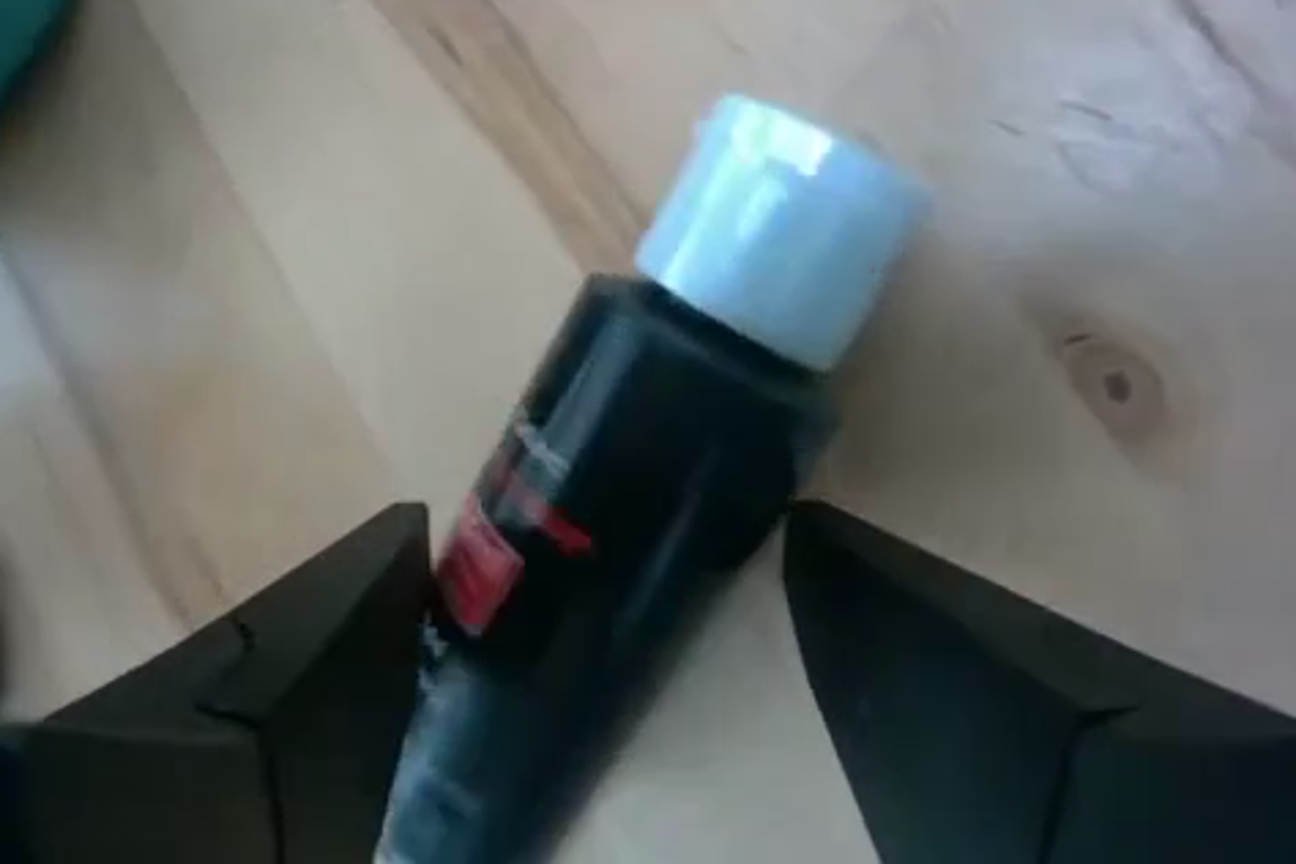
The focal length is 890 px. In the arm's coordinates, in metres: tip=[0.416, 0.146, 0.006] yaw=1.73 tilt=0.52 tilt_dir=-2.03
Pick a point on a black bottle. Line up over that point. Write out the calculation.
Black bottle: at (673, 422)
Spot straight below the gripper: (614, 535)
Gap right in the image ≈ 0.013 m
Gap up in the image ≈ 0.016 m
Image right, in the arm's axes = (cos(yaw), sin(yaw)) = (cos(1.73), sin(1.73)) = (-0.159, 0.987)
Image up, in the arm's axes = (-sin(yaw), cos(yaw)) = (-0.987, -0.159)
Move = gap right × image right + gap up × image up = 0.013 × (-0.159, 0.987) + 0.016 × (-0.987, -0.159) = (-0.018, 0.010) m
New position = tip + move = (0.416, 0.146) + (-0.018, 0.010) = (0.398, 0.156) m
Length of the move = √((-0.018)² + 0.010²) = 0.021 m
Lined up before the move (within 0.02 m)? 0.021 ≥ 0.02, so no
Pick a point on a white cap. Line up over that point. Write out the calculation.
White cap: at (788, 211)
Spot straight below the gripper: (614, 535)
Gap right in the image ≈ 0.022 m
Gap up in the image ≈ 0.037 m
Image right, in the arm's axes = (cos(yaw), sin(yaw)) = (cos(1.73), sin(1.73)) = (-0.159, 0.987)
Image up, in the arm's axes = (-sin(yaw), cos(yaw)) = (-0.987, -0.159)
Move = gap right × image right + gap up × image up = 0.022 × (-0.159, 0.987) + 0.037 × (-0.987, -0.159) = (-0.040, 0.016) m
New position = tip + move = (0.416, 0.146) + (-0.040, 0.016) = (0.376, 0.162) m
Length of the move = √((-0.040)² + 0.016²) = 0.043 m
Lined up before the move (within 0.02 m)? 0.043 ≥ 0.02, so no
